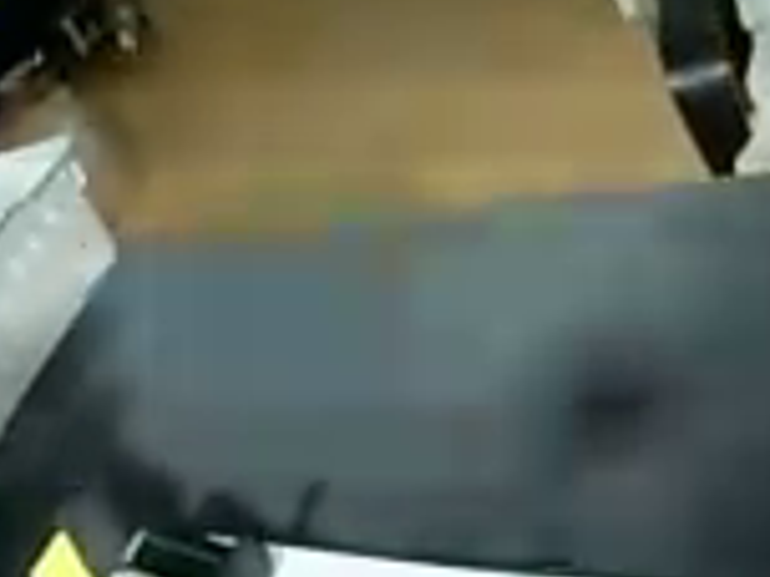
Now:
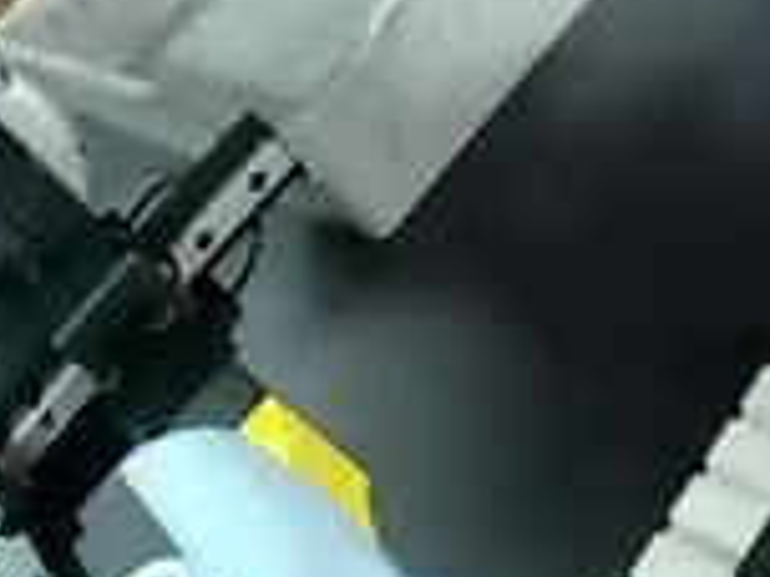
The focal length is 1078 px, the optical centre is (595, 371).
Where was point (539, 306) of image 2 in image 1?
[9, 573]
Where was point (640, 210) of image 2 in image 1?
[70, 489]
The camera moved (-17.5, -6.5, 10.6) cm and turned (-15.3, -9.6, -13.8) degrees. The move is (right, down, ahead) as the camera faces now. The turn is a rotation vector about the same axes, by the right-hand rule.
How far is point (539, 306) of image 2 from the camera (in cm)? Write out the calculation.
Same point in image 1: (9, 573)
Lens distortion: too large to triangulate
Depth ~ 37.6 cm
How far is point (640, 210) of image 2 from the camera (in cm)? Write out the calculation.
Same point in image 1: (70, 489)
Lens distortion: too large to triangulate
Depth ~ 38.4 cm
